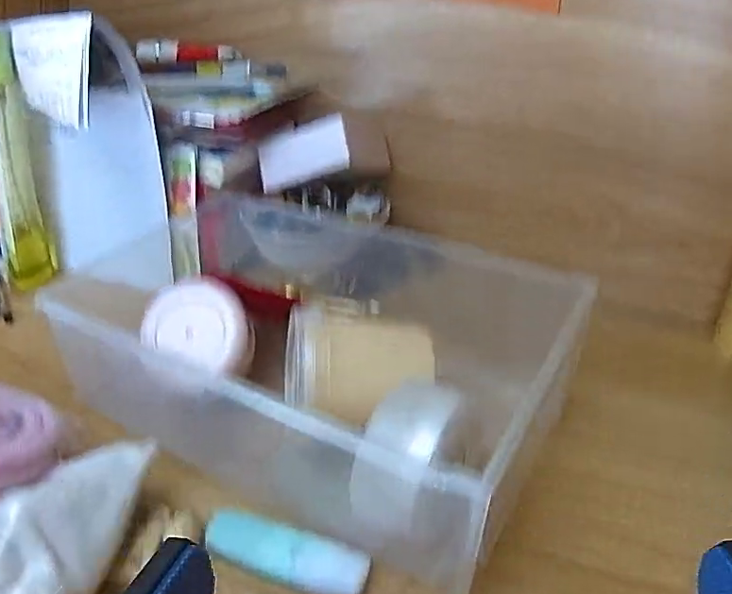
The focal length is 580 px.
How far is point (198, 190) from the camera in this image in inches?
15.70

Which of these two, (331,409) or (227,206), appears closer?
(331,409)

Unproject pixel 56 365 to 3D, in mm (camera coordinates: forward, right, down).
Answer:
(354, -211, 38)

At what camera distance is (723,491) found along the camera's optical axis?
257 millimetres

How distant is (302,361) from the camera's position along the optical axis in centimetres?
24.8

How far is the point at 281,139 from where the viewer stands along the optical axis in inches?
15.94

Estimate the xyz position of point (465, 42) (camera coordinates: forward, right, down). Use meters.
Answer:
(0.390, 0.065, -0.186)

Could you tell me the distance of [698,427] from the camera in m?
0.303

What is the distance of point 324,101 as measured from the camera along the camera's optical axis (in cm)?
45.4

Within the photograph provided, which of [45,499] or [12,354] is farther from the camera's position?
[12,354]

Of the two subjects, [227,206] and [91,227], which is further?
[91,227]

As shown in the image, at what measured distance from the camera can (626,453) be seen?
28.5cm

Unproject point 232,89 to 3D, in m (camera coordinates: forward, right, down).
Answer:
(0.400, -0.099, -0.152)

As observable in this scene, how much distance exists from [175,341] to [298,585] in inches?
5.70

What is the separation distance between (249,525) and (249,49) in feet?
1.255

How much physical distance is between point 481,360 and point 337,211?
14.9 centimetres

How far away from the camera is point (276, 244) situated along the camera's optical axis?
39.7 cm

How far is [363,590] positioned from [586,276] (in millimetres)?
303

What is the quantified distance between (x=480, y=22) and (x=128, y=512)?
1.218 feet

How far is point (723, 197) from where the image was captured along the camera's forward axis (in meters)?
0.358

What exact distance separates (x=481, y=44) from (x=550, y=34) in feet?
0.163

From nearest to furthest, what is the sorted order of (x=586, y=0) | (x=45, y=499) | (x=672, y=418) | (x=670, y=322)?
(x=45, y=499) < (x=672, y=418) < (x=586, y=0) < (x=670, y=322)

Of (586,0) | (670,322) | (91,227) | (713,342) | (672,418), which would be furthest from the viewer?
(91,227)
